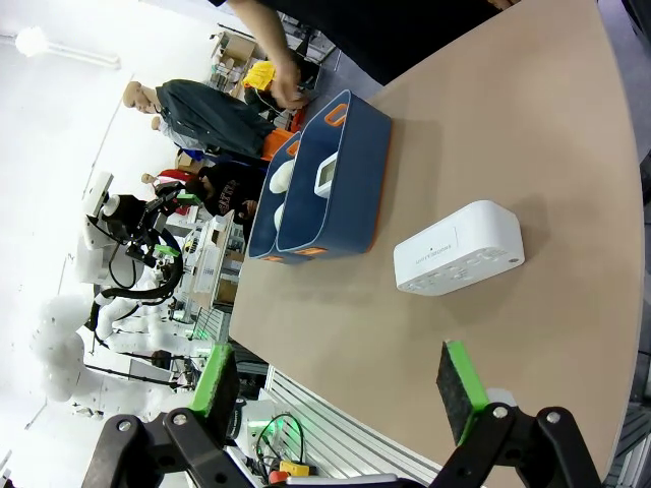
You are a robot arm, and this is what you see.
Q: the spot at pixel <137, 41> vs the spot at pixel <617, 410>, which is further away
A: The spot at pixel <137, 41>.
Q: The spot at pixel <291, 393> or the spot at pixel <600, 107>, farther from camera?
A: The spot at pixel <291, 393>.
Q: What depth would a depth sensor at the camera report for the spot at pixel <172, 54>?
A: About 180.7 inches.
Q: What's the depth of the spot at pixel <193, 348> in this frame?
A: About 98.5 inches.
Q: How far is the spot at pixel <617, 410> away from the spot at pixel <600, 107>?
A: About 11.0 inches.
